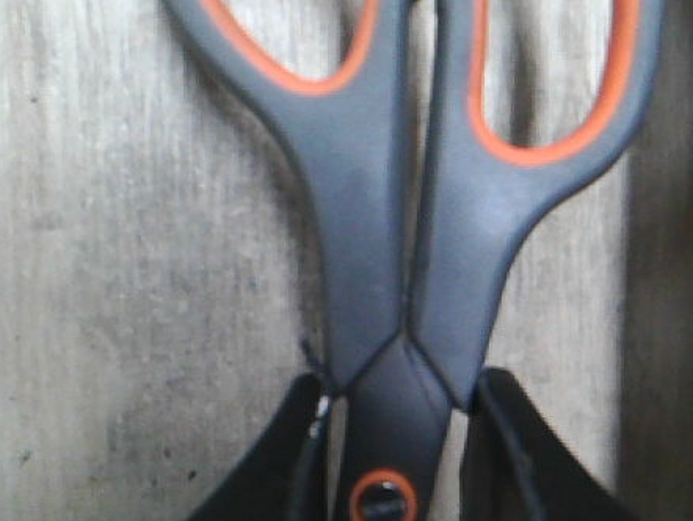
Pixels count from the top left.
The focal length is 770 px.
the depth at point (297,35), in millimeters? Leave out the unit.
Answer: 149
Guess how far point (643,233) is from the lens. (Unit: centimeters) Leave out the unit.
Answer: 17.3
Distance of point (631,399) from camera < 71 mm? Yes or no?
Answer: no
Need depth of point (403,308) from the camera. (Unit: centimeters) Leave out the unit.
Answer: 11.1
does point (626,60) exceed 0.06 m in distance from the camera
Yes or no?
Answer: yes
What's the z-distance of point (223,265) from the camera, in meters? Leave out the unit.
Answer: 0.149
